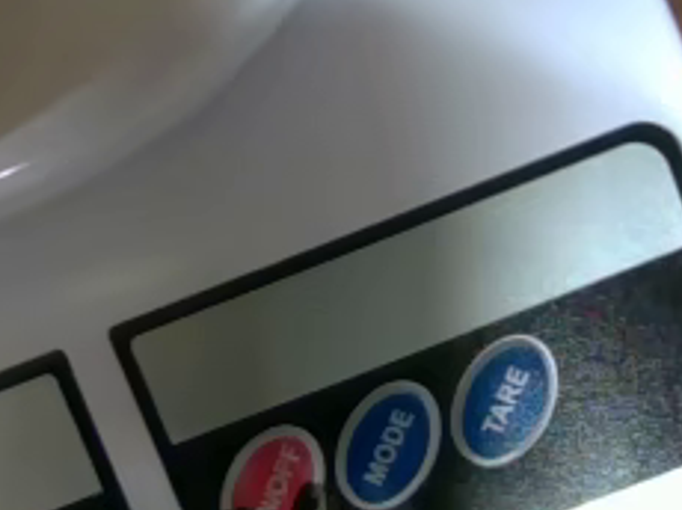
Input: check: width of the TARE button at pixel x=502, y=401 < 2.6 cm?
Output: Yes.
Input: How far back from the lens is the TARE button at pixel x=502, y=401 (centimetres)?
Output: Around 11 cm.
